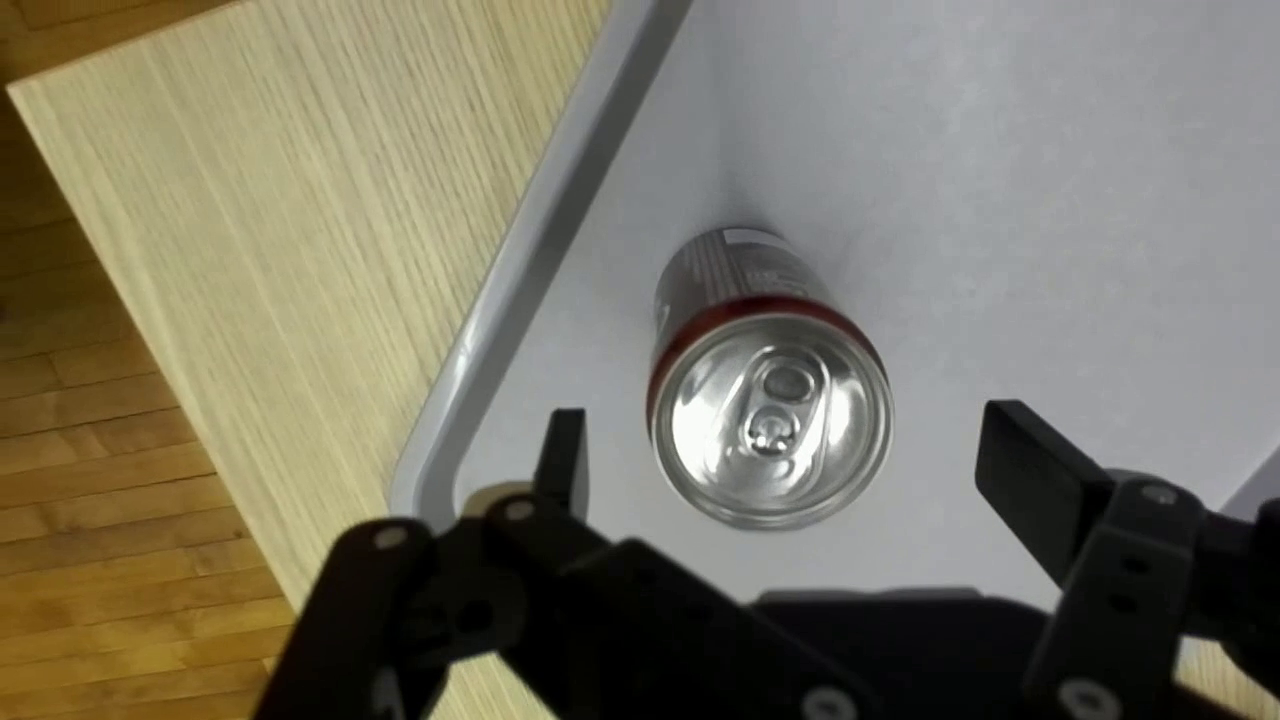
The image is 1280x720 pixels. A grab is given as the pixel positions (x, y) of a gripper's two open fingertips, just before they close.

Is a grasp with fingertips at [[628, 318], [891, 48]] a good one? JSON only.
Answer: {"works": false, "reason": "slips"}

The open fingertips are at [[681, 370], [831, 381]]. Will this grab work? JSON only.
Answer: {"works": false, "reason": "too_narrow"}

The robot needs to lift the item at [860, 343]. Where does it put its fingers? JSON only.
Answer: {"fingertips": [[616, 408], [905, 336]]}

